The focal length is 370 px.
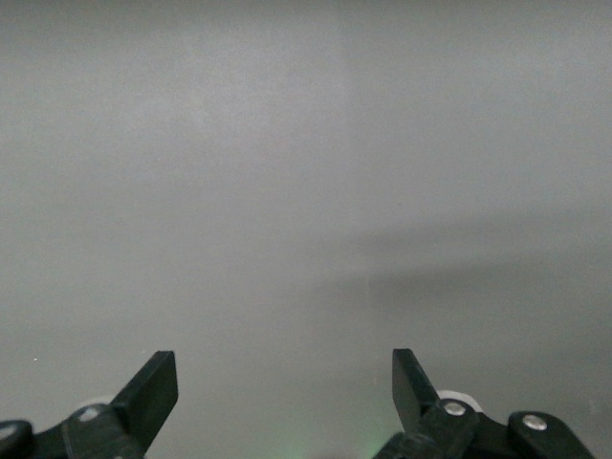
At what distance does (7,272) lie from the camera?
589 mm

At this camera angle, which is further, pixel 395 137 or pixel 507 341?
pixel 507 341

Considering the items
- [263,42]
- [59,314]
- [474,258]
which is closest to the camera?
[263,42]

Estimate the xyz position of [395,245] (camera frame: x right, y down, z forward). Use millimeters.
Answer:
(132, 18, 566)

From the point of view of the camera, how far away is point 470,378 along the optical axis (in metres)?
0.613

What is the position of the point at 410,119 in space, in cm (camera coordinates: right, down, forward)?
(14.5, -16.3, 52.5)

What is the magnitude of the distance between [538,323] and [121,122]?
2.335ft

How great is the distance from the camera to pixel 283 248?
571 millimetres

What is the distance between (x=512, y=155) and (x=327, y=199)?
0.901 ft

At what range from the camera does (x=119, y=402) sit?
0.116 metres

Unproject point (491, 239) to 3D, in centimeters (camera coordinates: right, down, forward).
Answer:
(27.7, 0.9, 56.1)

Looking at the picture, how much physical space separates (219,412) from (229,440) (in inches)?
2.29

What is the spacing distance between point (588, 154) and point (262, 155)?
472 mm

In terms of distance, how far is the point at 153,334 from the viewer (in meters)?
0.608

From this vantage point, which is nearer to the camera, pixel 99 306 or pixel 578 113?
pixel 578 113

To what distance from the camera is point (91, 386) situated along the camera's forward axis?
633 millimetres

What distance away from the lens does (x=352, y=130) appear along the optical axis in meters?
0.531

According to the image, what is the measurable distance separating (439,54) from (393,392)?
494 mm

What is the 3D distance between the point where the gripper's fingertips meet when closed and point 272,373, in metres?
0.489

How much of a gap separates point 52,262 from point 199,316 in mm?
248

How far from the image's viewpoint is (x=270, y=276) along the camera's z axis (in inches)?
22.90

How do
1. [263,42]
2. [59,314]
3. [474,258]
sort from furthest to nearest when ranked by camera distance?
[59,314] → [474,258] → [263,42]

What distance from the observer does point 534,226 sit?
555mm

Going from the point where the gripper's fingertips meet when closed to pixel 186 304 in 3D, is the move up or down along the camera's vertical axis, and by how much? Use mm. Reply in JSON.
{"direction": "down", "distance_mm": 52}

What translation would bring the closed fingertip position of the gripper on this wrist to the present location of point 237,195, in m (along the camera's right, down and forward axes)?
(-0.096, -0.119, 0.390)

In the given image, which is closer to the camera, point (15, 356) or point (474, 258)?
point (474, 258)

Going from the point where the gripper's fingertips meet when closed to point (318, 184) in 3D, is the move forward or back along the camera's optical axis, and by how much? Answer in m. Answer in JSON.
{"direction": "forward", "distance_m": 0.384}
